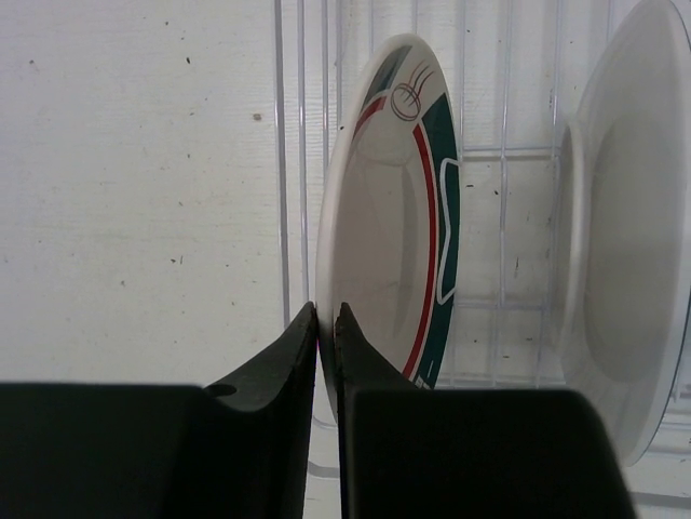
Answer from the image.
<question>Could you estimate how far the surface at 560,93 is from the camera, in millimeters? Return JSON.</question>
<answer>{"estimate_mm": 290}</answer>
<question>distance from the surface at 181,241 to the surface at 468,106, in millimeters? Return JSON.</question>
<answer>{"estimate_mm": 250}</answer>
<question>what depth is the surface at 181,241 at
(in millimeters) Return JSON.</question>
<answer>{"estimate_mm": 356}</answer>
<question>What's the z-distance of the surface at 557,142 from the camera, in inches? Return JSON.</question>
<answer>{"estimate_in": 12}</answer>
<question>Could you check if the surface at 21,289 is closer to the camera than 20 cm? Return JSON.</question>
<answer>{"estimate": false}</answer>
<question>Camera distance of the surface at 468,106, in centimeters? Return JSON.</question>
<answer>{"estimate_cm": 30}</answer>
